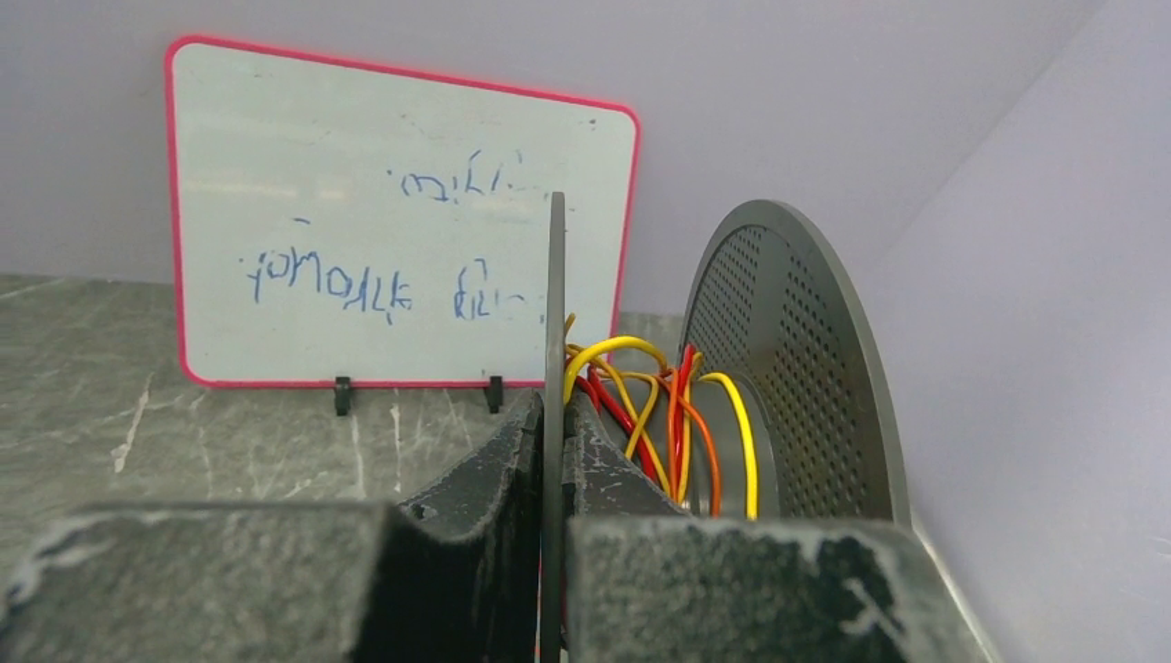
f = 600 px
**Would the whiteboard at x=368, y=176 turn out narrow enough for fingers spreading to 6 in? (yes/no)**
No.

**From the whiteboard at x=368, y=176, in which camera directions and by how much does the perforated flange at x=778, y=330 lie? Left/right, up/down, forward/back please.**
Right: 10.0 in; down: 5.7 in; back: 14.6 in.

